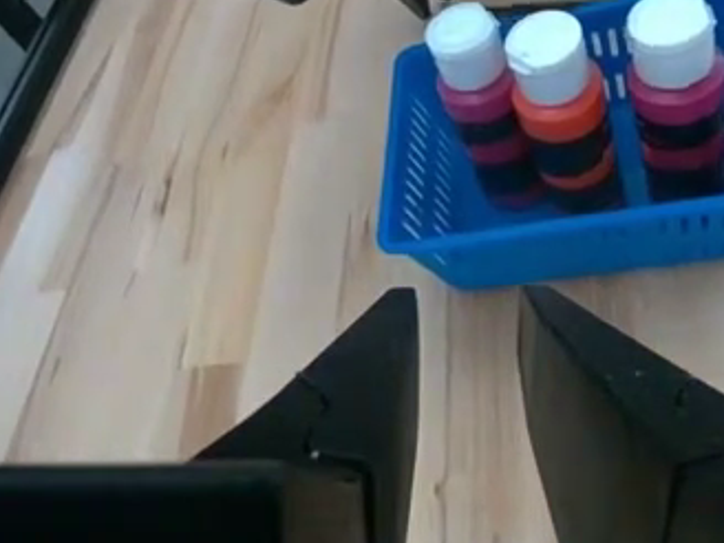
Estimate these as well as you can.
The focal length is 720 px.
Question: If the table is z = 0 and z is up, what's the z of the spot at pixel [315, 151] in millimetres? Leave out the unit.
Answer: 0

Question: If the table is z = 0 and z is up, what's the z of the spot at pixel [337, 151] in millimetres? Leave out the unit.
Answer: 0

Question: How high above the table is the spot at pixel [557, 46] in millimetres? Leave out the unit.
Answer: 100

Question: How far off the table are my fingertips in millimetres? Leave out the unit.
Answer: 175

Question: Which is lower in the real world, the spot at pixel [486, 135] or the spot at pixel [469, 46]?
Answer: spot at pixel [486, 135]

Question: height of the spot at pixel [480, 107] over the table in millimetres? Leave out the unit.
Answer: 73

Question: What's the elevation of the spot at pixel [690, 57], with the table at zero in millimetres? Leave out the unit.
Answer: 93

